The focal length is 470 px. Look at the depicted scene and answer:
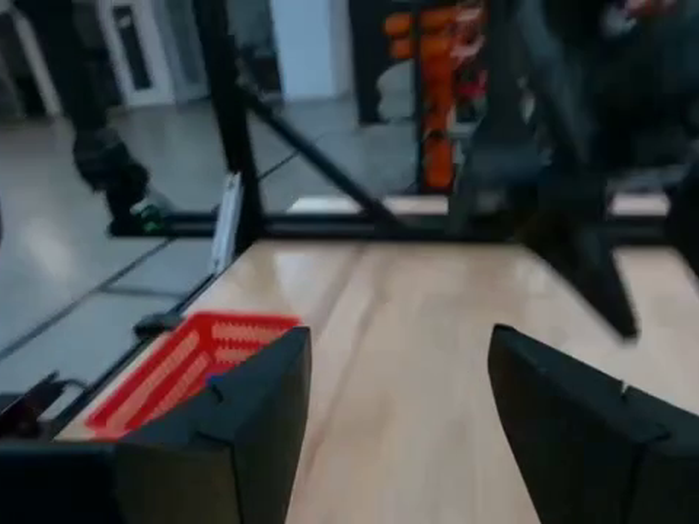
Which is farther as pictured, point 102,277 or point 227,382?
point 102,277

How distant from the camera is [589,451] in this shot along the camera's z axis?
6.8cm

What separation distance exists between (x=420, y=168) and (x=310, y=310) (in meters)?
2.241

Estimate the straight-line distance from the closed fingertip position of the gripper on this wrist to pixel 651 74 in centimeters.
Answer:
18.8

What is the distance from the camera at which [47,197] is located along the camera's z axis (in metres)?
3.874

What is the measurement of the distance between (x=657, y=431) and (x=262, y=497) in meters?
0.055

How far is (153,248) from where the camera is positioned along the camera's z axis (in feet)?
9.257

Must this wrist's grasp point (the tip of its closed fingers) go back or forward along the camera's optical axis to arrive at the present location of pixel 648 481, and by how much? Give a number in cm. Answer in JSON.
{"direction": "back", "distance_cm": 5.3}

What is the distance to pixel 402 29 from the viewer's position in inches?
91.44

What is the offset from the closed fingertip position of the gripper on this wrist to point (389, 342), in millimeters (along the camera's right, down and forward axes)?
(28, 61, 357)

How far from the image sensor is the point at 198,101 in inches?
218.92

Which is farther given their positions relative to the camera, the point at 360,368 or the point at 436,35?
the point at 436,35

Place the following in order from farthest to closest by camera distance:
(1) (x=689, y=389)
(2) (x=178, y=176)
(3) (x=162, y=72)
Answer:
1. (3) (x=162, y=72)
2. (2) (x=178, y=176)
3. (1) (x=689, y=389)

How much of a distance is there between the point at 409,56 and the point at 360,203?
2000 mm

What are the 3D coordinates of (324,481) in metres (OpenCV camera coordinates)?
(-0.018, 0.155, 0.332)

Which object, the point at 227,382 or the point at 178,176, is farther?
the point at 178,176

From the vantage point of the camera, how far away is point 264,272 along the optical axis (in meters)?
0.632

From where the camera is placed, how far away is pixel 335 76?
4.975m

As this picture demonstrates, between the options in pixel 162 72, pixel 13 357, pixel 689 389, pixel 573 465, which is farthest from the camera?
pixel 162 72

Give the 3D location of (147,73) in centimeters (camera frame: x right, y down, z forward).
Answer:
(-228.3, -213.3, 533.2)

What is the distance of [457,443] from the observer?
0.349 meters

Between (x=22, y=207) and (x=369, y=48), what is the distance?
299.1 centimetres

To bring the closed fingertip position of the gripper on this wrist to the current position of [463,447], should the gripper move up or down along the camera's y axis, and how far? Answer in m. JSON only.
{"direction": "down", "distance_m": 0.117}

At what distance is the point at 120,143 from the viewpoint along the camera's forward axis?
0.744 metres

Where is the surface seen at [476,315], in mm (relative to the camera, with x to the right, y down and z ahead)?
(133, 56, 493)

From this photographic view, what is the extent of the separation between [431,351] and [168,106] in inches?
227.13

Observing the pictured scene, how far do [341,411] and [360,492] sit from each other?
7.9 centimetres
